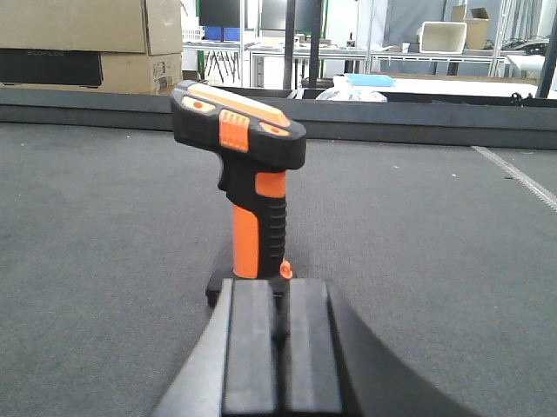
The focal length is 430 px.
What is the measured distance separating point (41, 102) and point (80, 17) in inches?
8.27

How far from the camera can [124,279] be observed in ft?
1.397

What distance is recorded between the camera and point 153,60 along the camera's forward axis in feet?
3.253

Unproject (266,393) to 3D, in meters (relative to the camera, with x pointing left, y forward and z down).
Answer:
(0.002, 0.078, 0.035)

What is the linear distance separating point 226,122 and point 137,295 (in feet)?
0.636

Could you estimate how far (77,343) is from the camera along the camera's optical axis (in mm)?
341

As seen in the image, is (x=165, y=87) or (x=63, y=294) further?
(x=165, y=87)

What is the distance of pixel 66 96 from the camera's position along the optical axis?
0.970 m

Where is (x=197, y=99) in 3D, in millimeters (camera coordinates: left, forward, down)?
(60, 321, -71)

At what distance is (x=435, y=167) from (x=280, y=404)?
75.0 centimetres

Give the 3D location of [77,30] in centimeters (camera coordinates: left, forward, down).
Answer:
(43.7, 94.4, -35.7)

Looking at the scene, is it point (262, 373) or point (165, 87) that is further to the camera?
point (165, 87)

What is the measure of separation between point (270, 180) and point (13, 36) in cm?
91.2

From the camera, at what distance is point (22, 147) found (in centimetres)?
83.9

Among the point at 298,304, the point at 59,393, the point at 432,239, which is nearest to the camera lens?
the point at 298,304

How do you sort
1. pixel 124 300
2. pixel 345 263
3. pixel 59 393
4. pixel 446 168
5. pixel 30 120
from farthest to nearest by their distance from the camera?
1. pixel 30 120
2. pixel 446 168
3. pixel 345 263
4. pixel 124 300
5. pixel 59 393

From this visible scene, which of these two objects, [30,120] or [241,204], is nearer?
[241,204]

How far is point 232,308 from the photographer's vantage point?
3.97 inches

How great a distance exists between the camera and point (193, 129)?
12.37 inches

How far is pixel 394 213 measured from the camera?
580 millimetres

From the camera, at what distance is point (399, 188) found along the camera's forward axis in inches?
26.41

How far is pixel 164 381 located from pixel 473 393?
0.699 feet

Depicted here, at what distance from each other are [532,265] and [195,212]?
397 mm
